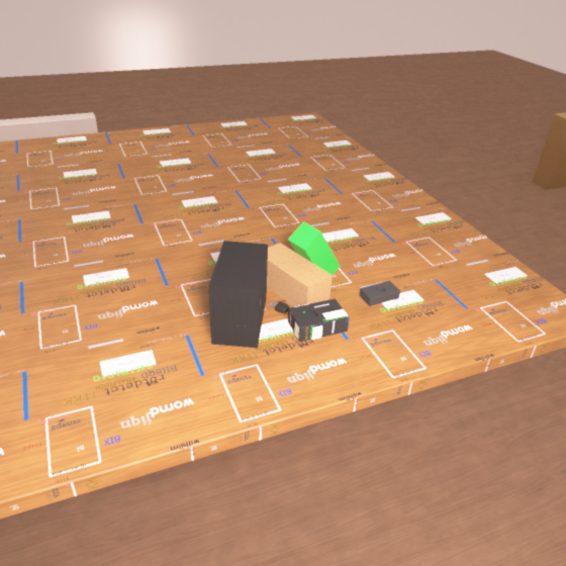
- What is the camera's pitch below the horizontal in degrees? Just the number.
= 35
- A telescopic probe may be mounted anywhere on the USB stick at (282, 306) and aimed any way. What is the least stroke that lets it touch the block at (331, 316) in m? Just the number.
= 0.019
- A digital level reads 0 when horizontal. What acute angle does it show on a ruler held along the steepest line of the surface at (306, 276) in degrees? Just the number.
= 0
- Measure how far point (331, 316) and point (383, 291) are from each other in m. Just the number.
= 0.142
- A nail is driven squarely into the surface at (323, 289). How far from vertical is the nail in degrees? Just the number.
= 90
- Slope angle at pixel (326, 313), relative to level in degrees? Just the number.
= 1
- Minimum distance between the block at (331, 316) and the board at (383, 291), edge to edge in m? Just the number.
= 0.065
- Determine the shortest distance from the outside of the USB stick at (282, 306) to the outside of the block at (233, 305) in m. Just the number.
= 0.007
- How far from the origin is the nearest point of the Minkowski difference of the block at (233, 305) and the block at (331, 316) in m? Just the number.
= 0.041
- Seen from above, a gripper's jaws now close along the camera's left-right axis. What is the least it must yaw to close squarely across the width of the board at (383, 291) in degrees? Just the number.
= 63
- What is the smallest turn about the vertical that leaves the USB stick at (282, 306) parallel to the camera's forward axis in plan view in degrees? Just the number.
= 62
